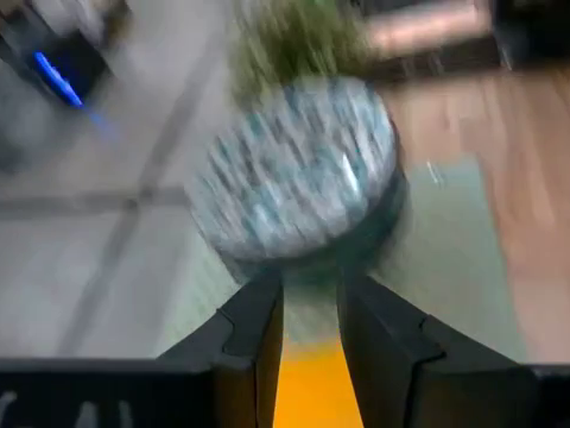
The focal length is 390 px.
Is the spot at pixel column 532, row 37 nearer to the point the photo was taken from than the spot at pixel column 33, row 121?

Yep.

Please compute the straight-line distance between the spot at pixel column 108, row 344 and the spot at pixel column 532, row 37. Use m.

1.538

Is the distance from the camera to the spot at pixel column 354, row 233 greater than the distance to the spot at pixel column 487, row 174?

Nope.

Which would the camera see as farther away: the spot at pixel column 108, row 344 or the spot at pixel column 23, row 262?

spot at pixel column 23, row 262

